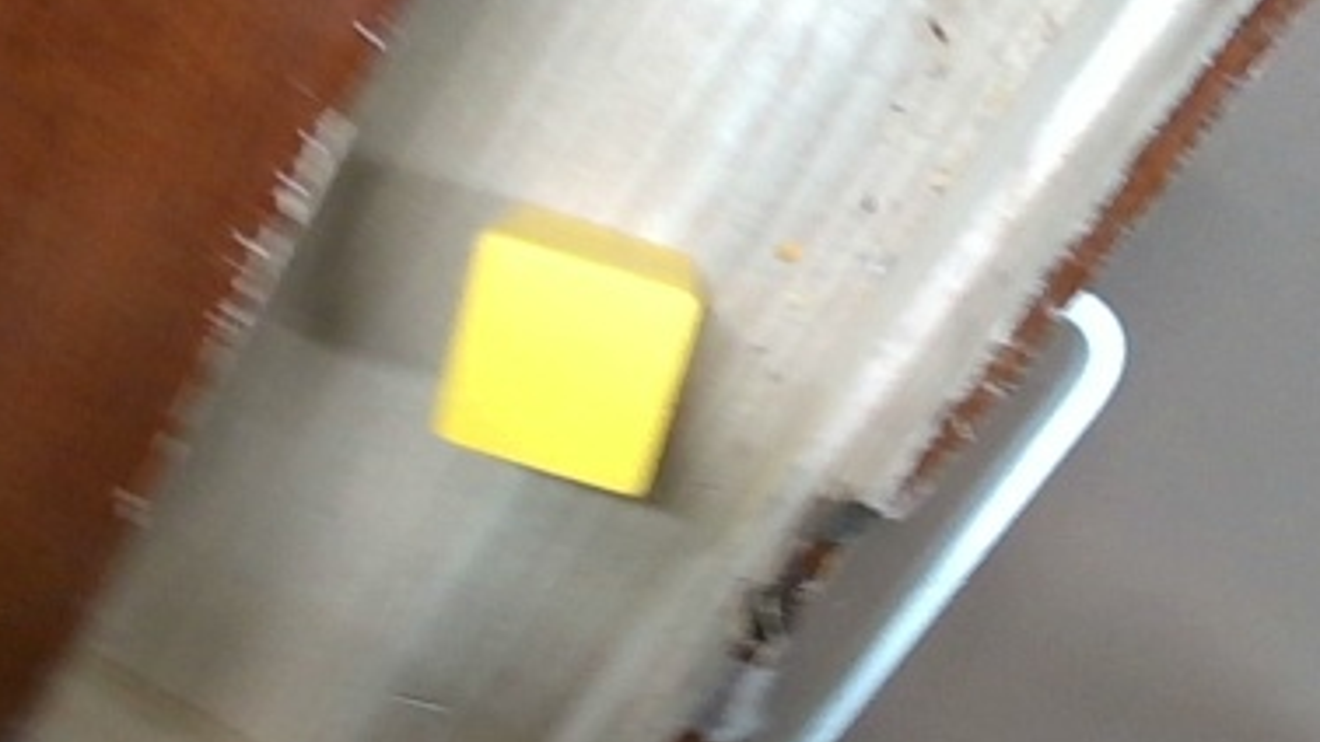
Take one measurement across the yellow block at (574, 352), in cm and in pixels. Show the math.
Physical size ≈ 5.3 cm
Edge pixels: (454, 316), (685, 386)
Apparent size = √((685 − 454)² + (386 − 316)²) = 241 px
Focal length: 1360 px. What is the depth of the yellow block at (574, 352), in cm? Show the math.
Depth = focal length × physical size ÷ apparent size = 1360 × 5.3 ÷ 241 = 29.9 cm
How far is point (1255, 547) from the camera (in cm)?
46.9
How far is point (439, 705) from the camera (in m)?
0.38
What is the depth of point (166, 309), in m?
0.26
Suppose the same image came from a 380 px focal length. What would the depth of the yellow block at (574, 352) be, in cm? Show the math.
Depth = focal length × physical size ÷ apparent size = 380 × 5.3 ÷ 241 = 8.4 cm
